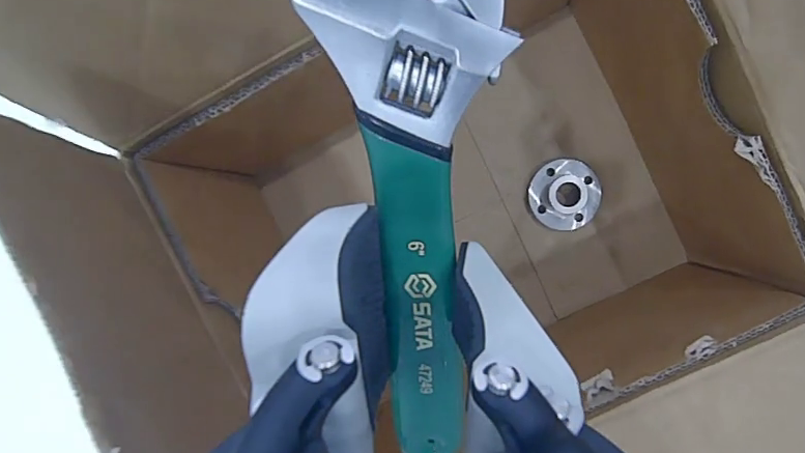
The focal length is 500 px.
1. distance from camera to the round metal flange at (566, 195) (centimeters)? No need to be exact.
~40 centimeters
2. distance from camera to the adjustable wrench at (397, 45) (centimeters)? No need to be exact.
~10 centimeters
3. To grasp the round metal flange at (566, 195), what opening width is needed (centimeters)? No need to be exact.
~6 centimeters
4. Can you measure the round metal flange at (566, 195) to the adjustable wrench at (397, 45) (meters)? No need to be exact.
~0.32 meters
